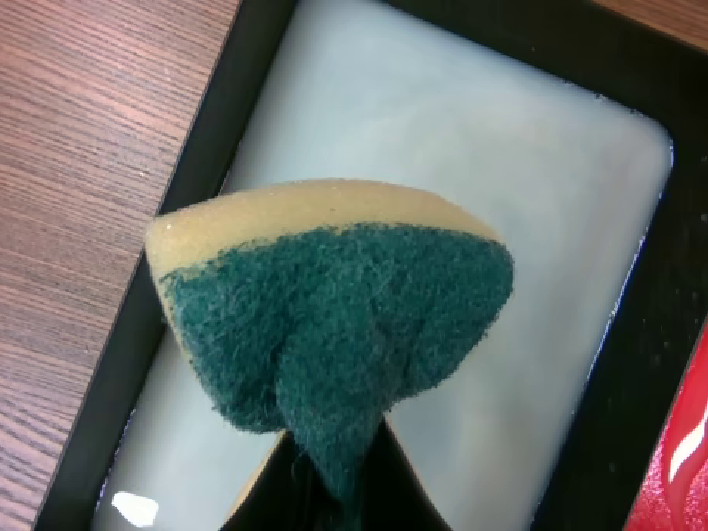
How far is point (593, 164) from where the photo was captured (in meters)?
0.20

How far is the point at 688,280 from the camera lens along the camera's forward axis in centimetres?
17.5

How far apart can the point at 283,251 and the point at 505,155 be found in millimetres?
155

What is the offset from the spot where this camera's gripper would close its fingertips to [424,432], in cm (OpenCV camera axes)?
(3.2, 3.5, 10.4)

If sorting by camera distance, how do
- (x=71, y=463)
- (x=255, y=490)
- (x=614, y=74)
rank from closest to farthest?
(x=255, y=490), (x=71, y=463), (x=614, y=74)

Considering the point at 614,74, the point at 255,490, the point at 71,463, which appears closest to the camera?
the point at 255,490

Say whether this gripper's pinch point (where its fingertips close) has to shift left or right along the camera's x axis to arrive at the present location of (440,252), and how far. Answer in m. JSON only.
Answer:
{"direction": "right", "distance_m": 0.017}

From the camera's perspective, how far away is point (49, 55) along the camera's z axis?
19.0 centimetres

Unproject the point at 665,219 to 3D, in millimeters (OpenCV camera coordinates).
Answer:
(126, -19, 195)

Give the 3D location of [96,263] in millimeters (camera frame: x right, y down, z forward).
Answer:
(-105, -1, 192)

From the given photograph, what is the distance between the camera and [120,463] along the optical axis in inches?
7.49

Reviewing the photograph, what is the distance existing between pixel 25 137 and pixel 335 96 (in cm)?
12.7

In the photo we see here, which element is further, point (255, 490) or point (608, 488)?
point (608, 488)

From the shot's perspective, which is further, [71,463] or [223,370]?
[71,463]

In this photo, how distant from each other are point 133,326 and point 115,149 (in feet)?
0.25

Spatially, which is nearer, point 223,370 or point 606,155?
point 223,370

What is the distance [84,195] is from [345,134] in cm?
10.9

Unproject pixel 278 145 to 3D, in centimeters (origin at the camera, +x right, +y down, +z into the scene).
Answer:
(-3.1, -4.9, 19.4)

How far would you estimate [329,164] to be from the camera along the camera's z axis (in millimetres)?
196

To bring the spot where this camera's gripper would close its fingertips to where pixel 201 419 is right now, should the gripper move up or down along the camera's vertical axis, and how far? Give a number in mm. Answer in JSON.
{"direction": "down", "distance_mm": 29}

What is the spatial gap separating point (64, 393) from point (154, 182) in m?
0.09

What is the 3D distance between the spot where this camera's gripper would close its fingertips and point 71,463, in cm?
11.5

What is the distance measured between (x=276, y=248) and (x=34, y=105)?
0.18 metres

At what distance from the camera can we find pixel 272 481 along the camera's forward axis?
0.215 ft

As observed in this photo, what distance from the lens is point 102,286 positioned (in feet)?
0.63

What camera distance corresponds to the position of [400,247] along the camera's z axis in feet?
0.25

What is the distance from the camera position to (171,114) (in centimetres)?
19.4
